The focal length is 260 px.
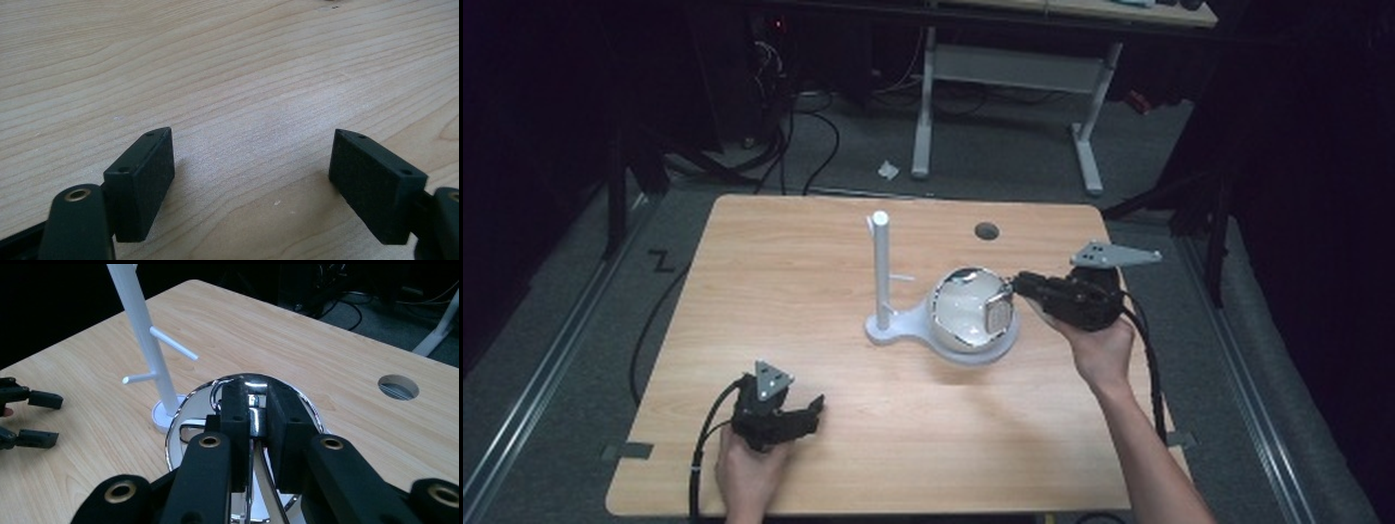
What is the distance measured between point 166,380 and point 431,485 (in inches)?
10.63

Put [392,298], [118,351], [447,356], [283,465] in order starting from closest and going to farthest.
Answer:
[283,465] < [118,351] < [447,356] < [392,298]

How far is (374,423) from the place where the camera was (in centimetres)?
31.0

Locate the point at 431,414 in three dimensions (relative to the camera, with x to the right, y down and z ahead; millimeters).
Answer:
(246, 25, 309)

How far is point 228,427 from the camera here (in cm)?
7.9

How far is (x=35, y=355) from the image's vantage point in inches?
19.70

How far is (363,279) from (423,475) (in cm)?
174.7

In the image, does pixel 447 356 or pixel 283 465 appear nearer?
pixel 283 465

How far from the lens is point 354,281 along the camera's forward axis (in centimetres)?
166.5

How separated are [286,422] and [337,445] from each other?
15 millimetres

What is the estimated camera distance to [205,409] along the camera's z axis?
24.0 centimetres

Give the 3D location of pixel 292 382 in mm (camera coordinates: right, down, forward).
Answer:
(92, -17, 374)

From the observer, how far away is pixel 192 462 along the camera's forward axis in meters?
0.064

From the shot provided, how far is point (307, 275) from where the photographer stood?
4.275ft

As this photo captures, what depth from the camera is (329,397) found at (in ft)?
1.135

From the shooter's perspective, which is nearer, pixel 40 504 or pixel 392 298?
pixel 40 504

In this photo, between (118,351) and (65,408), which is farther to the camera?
(118,351)

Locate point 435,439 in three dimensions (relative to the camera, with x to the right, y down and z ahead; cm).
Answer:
(23.2, 5.1, 28.6)

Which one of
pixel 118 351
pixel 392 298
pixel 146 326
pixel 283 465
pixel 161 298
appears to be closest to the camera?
pixel 283 465

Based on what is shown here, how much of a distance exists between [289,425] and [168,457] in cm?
15.7

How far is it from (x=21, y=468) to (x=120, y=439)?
0.397ft

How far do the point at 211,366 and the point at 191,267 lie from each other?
27.46 inches

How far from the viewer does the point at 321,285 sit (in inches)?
61.70
